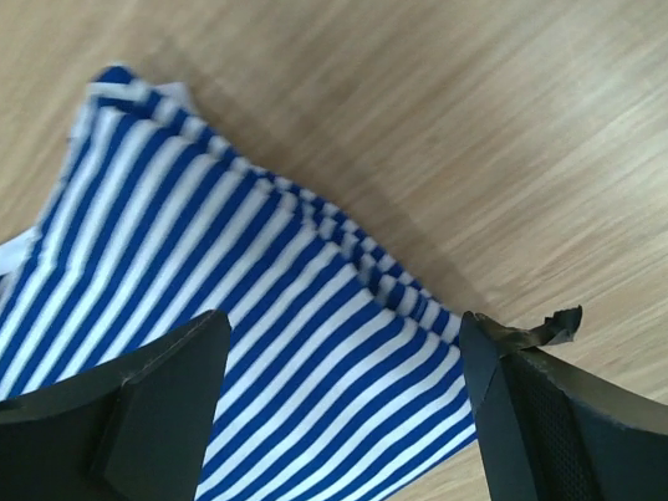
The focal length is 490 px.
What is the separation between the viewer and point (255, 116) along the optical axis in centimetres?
17.7

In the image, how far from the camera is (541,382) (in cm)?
8.9

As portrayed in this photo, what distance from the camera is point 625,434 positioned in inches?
2.40

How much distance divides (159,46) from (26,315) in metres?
0.117

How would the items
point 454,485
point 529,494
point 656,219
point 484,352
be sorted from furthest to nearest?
point 454,485, point 656,219, point 484,352, point 529,494

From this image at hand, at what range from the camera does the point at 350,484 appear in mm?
199

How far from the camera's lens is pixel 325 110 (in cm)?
17.0

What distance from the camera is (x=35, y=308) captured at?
0.195 meters

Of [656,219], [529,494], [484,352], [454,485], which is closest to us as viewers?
[529,494]

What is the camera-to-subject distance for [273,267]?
0.172 meters

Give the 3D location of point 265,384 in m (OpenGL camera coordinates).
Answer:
(-0.027, -0.052, -0.189)

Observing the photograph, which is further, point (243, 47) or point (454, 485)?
point (454, 485)

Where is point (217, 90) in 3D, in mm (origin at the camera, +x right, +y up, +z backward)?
(-42, 57, -177)

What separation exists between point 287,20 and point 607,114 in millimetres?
106

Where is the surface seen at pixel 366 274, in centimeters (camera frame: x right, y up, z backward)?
(1.2, -0.8, -17.2)

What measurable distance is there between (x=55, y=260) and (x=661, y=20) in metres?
0.214

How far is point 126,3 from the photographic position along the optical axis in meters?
0.174

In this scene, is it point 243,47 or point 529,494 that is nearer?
point 529,494

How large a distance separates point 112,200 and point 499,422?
0.140 metres

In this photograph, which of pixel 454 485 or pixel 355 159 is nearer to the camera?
pixel 355 159

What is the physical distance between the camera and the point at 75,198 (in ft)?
0.568

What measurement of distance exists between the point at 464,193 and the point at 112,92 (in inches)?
4.78

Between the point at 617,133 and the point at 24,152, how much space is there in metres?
0.226
